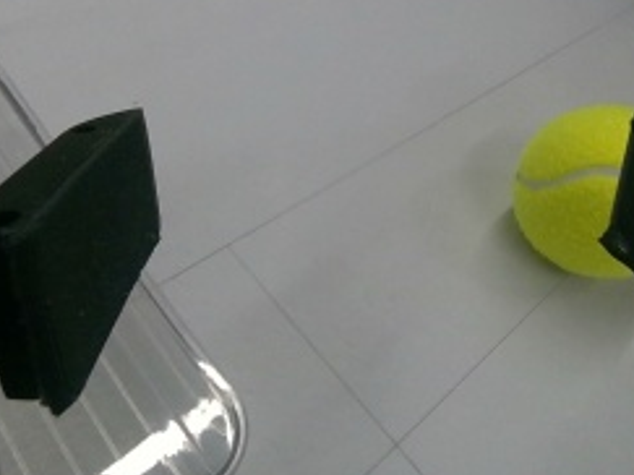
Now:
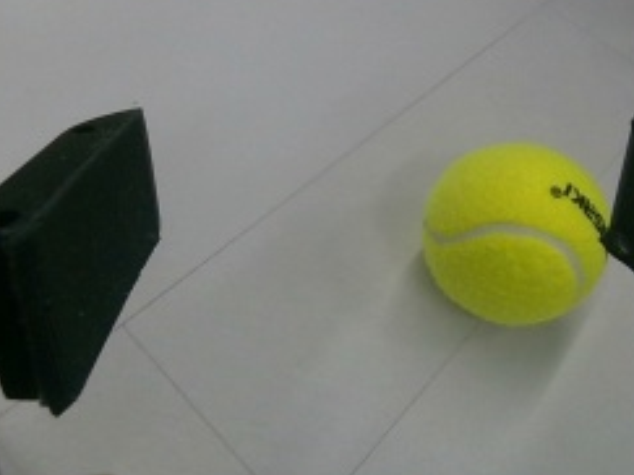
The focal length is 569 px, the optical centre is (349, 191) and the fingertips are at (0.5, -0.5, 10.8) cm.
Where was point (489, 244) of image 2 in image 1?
[587, 185]
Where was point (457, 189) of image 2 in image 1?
[555, 139]
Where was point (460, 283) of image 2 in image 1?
[554, 227]
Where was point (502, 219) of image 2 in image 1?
[602, 162]
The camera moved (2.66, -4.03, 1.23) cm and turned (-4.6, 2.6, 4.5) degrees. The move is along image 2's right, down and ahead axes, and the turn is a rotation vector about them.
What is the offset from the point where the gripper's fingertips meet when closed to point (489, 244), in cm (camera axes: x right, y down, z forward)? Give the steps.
Same point in image 1: (587, 185)
Lens distortion: small
Without the rotation = (587, 185) rotated by (4.6, -2.6, -4.5) degrees = (555, 122)
Parallax in y = 122 - 244 = -122 px
Pixels from centre = 122 - 191 = -69 px
Depth = (focal length * move down - pixels from centre * move ahead) / parallax = (569 * (-4.03) - (-69) * 1.23) / (-122) = (-2293.07 - (-84.87)) / (-122) = -2208.2 / (-122) = 18.1 cm
Right of the camera = (x - centre x) * depth / focal length = (489 - 349) * 18.1 / 569 = 4.5 cm
Down from the camera = (y - centre y) * depth / focal length = (244 - 191) * 18.1 / 569 = 1.7 cm
Offset = (right, down, depth) - fingertips = (4.5, 1.7, 18.1) - (0.5, -0.5, 10.8) = (4.0, 2.2, 7.3) cm
Is that point where the fingertips would close? no
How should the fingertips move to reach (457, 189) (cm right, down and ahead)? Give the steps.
Same point in image 1: (555, 139)
Lens distortion: small
Without the rotation = (555, 139) rotated by (4.6, -2.6, -4.5) degrees = (522, 79)
Parallax in y = 79 - 189 = -110 px
Pixels from centre = 79 - 191 = -112 px
Depth = (focal length * move down - pixels from centre * move ahead) / parallax = (569 * (-4.03) - (-112) * 1.23) / (-110) = (-2293.07 - (-137.76)) / (-110) = -2155.31 / (-110) = 19.6 cm
Right of the camera = (x - centre x) * depth / focal length = (457 - 349) * 19.6 / 569 = 3.7 cm
Down from the camera = (y - centre y) * depth / focal length = (189 - 191) * 19.6 / 569 = -0.1 cm
Offset = (right, down, depth) - fingertips = (3.7, -0.1, 19.6) - (0.5, -0.5, 10.8) = (3.2, 0.4, 8.8) cm
Is that point where the fingertips would close? no
